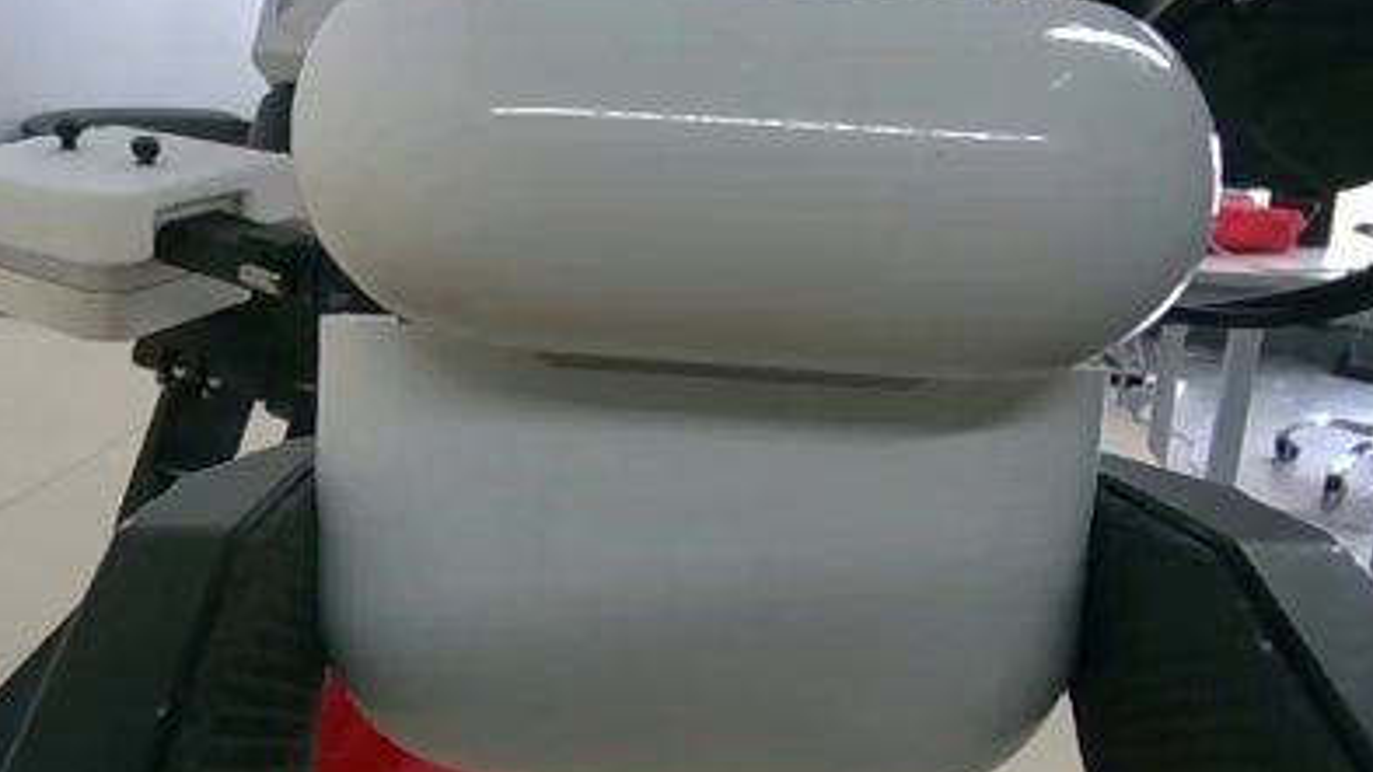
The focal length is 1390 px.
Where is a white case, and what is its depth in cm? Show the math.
Pixel: (749, 417)
Opposite edges: (322, 542), (1079, 595)
Size in the image = √((1079 - 322)² + (595 - 542)²) = 759 px
Physical size ≈ 4.8 cm
Distance = focal length × physical size / size in the image = 1390 × 4.8 / 759 = 8.8 cm
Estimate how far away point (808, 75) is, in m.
0.07
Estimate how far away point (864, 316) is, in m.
0.08
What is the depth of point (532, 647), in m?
0.09
